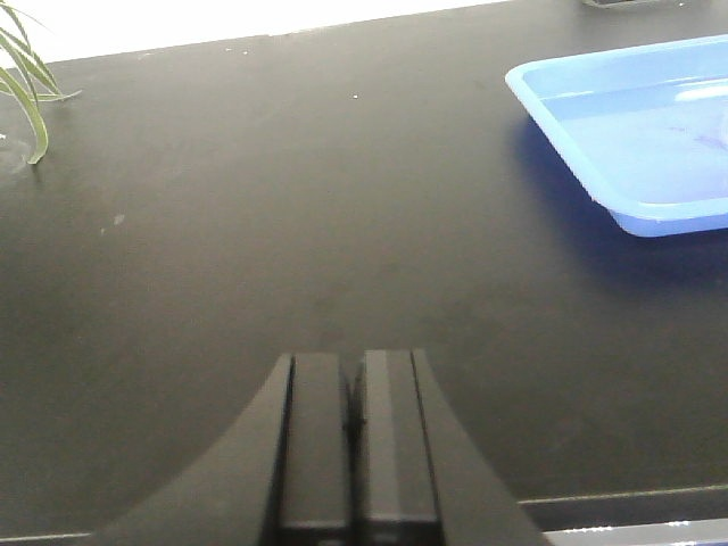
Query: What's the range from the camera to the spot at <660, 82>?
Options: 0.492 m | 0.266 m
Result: 0.492 m
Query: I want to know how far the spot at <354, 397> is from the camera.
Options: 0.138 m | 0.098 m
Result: 0.098 m
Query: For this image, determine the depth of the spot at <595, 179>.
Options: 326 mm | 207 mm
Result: 326 mm
